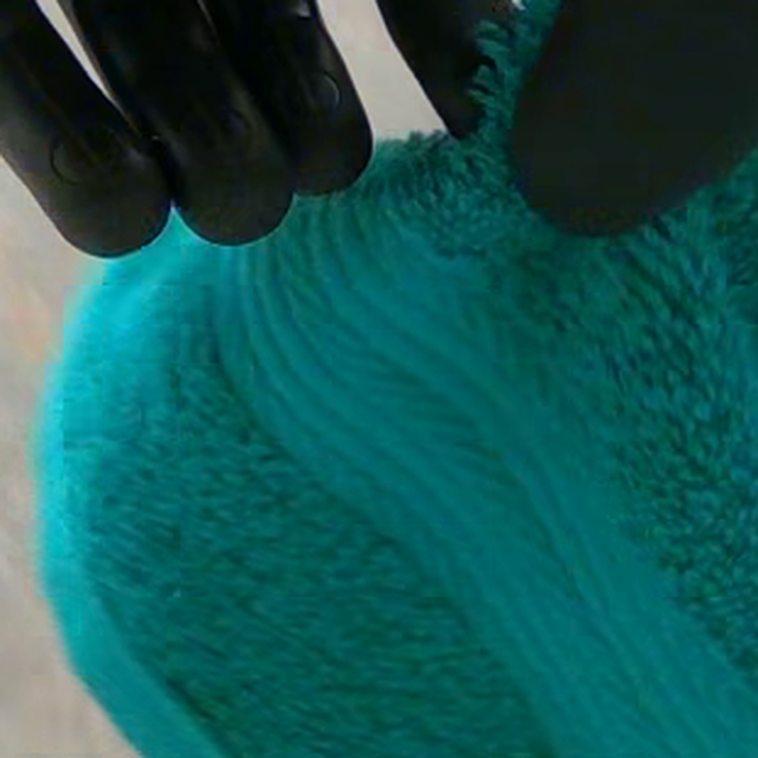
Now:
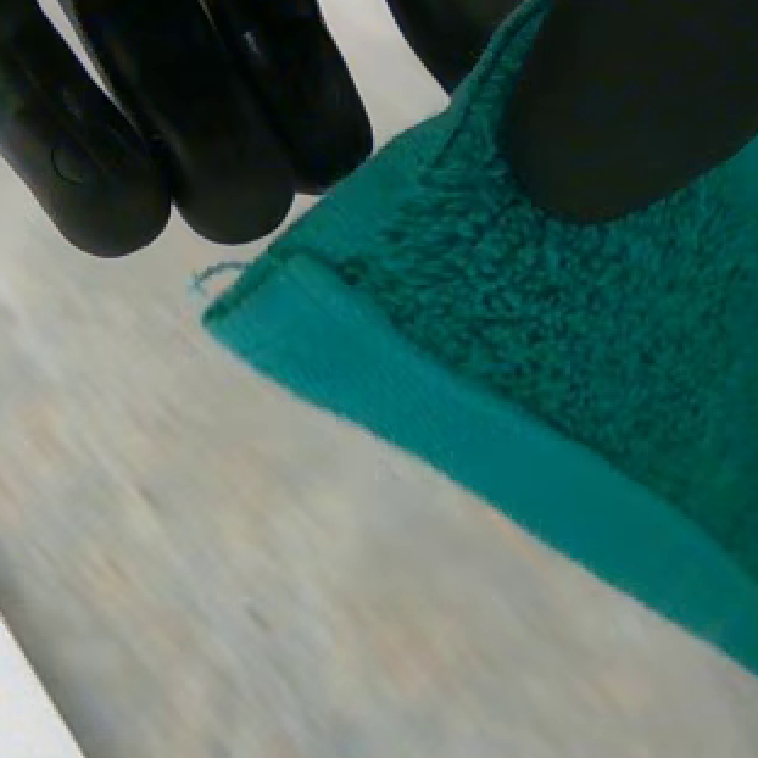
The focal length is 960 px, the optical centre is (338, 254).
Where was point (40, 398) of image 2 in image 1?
out of view
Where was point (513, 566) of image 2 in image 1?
[24, 387]
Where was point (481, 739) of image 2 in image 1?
out of view
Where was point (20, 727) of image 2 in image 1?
out of view
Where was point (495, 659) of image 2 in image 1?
out of view
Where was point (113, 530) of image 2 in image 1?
out of view
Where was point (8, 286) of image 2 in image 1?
out of view
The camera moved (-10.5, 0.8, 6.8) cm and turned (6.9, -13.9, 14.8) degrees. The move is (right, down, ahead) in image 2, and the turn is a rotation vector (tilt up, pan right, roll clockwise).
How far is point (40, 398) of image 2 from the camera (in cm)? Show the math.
Match in image 1: out of view, so can't triangulate
Estimated depth ≈ 60.5 cm
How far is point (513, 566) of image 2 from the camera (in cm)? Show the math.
Match in image 1: (24, 387)
Lens distortion: small
Corrected for the turn = (24, 387) rotated by (-6.9, 13.9, -14.8) degrees = (318, 544)
Disparity in x = 318 - 513 = -195 px
Pixels from centre = 318 - 338 = -20 px
Depth = (focal length * move right - pixels from centre * move ahead) / disparity = (960 * (-10.5) - (-20) * 6.8) / (-195) = (-10080 - (-136)) / (-195) = -9944 / (-195) = 51.0 cm
